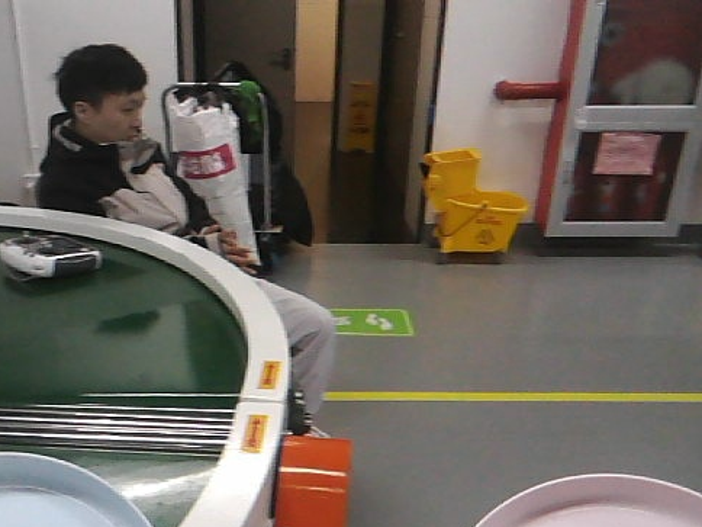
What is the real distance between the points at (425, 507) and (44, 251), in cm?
119.9
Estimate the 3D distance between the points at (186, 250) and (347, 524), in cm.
84.7
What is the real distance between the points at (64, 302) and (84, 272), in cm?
11.6
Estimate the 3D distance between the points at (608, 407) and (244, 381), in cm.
186.4
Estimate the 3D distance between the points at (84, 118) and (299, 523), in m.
1.411
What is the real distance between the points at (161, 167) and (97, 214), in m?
0.258
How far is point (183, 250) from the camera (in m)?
1.504
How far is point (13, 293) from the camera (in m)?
1.380
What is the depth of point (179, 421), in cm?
97.3
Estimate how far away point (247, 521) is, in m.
0.723
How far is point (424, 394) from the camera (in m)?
2.476
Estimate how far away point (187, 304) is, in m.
1.322
